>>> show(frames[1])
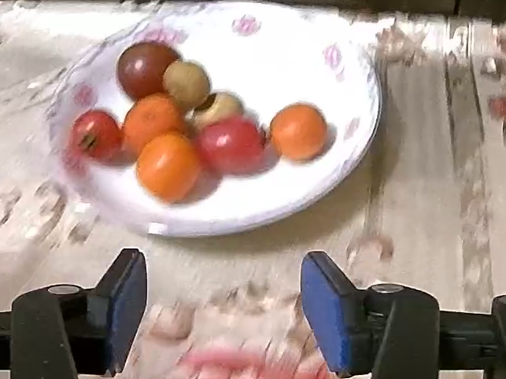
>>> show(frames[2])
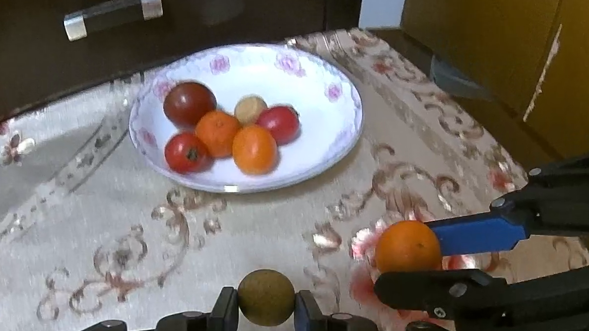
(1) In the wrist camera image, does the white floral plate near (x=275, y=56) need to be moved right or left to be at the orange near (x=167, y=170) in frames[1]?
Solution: Left.
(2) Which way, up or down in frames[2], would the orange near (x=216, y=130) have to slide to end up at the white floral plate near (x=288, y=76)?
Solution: Up.
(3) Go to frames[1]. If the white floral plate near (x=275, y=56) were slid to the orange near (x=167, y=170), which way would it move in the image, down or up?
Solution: Down.
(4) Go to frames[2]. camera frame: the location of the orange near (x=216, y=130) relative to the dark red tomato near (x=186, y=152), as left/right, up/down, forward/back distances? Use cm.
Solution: 1.8 cm to the right, then 1.8 cm up, then 1.4 cm forward.
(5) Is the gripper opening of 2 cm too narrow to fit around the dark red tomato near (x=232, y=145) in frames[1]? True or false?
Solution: True.
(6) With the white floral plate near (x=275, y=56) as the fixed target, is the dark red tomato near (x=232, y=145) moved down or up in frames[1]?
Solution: Up.
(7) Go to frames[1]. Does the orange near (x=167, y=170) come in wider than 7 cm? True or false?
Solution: False.
